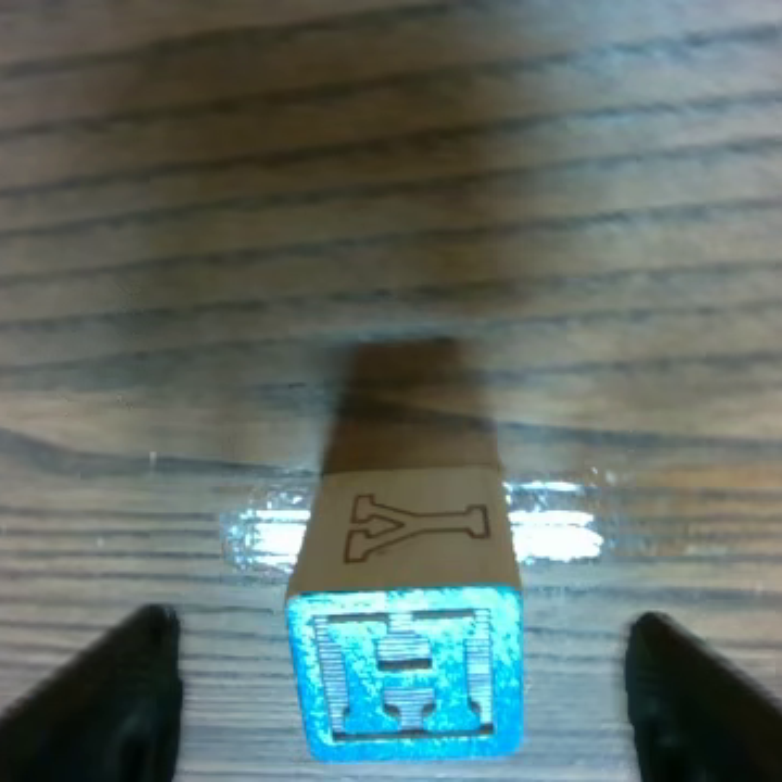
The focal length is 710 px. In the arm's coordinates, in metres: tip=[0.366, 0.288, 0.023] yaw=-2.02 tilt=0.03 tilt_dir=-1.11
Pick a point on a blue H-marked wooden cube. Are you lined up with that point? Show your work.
Blue H-marked wooden cube: pixel (407, 609)
Where the gripper would land: (420, 647)
Gap right in the image ≈ -0.002 m
Gap up in the image ≈ 0.010 m
Image right, in the arm's axes = (cos(yaw), sin(yaw)) = (cos(-2.02), sin(-2.02)) = (-0.434, -0.901)
Image up, in the arm's axes = (-sin(yaw), cos(yaw)) = (0.901, -0.434)
Move = gap right × image right + gap up × image up = -0.002 × (-0.434, -0.901) + 0.010 × (0.901, -0.434) = (0.010, -0.003) m
Target = tip + move = (0.366, 0.288) + (0.010, -0.003) = (0.376, 0.285) m
Length of the move = √(0.010² + (-0.003)²) = 0.010 m
Lined up (within 0.02 m)? 0.010 < 0.02, so yes
